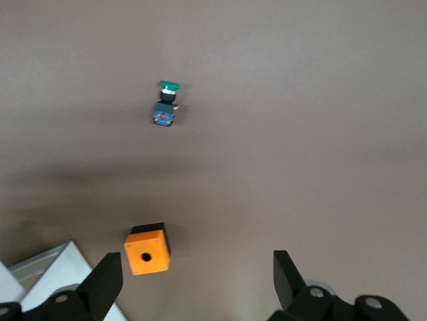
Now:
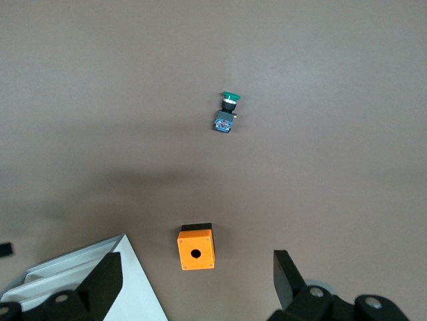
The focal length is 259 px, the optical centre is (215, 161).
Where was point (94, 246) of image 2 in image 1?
[37, 257]
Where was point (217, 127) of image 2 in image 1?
[156, 121]
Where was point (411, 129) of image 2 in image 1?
[364, 112]
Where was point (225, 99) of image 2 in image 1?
[163, 90]
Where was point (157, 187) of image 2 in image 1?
[99, 189]
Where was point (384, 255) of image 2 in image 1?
[342, 241]
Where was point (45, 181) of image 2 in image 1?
out of view
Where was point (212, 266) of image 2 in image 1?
[165, 268]
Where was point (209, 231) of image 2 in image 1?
[160, 232]
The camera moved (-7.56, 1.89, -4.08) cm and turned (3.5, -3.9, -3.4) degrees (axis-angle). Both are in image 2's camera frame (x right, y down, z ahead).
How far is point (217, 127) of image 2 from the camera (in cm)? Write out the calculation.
Same point in image 1: (156, 121)
Lens distortion: small
Without the rotation = (156, 121) rotated by (-3.5, 3.9, 3.4) degrees = (177, 135)
Shift in x = 177 - 217 = -40 px
Pixels from centre = 177 - 215 = -38 px
Depth = (focal length * move right - pixels from centre * move ahead) / shift = (259 * (-7.56) - (-38) * (-4.08)) / (-40) = (-1958.04 - 155.04) / (-40) = -2113.08 / (-40) = 52.8 cm
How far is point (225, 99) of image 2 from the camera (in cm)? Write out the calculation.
Same point in image 1: (163, 90)
Lens distortion: small
Without the rotation = (163, 90) rotated by (-3.5, 3.9, 3.4) degrees = (185, 105)
Shift in x = 185 - 225 = -40 px
Pixels from centre = 185 - 215 = -30 px
Depth = (focal length * move right - pixels from centre * move ahead) / shift = (259 * (-7.56) - (-30) * (-4.08)) / (-40) = (-1958.04 - 122.4) / (-40) = -2080.44 / (-40) = 52.0 cm
